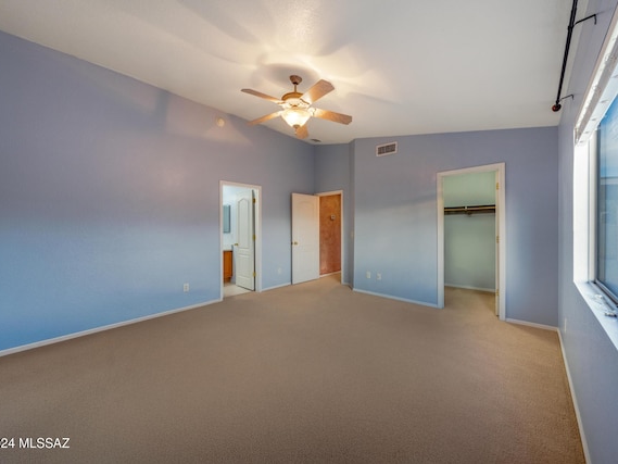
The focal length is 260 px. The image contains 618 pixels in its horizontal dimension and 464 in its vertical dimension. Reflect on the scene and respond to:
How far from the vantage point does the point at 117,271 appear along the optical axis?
11.1 ft

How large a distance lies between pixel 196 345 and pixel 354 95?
132 inches

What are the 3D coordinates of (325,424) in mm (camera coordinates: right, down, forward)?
(112, 1222, 1658)

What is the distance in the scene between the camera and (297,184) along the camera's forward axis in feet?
18.8

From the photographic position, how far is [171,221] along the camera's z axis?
12.7 ft

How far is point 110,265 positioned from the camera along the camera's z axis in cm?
333

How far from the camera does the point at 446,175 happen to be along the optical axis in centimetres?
385

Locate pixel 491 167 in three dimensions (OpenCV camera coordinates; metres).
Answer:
(2.48, -0.87, 3.40)

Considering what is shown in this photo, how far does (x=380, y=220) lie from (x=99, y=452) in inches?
166

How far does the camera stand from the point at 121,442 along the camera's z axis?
62.7 inches

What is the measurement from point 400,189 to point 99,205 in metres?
4.21

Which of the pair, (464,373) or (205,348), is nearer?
(464,373)

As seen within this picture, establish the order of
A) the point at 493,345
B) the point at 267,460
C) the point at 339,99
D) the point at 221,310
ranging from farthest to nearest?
the point at 221,310
the point at 339,99
the point at 493,345
the point at 267,460

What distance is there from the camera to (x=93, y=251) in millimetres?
3215

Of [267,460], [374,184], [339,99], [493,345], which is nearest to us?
[267,460]

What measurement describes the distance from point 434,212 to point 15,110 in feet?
16.8

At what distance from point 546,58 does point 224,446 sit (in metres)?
3.70

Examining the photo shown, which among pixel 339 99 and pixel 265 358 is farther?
pixel 339 99

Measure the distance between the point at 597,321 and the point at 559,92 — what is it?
2.35 metres

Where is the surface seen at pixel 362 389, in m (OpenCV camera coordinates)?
(0.42, 1.21, 1.99)

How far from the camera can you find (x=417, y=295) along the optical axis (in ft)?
13.7

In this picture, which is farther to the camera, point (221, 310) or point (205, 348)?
point (221, 310)

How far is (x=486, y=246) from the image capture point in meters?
4.77
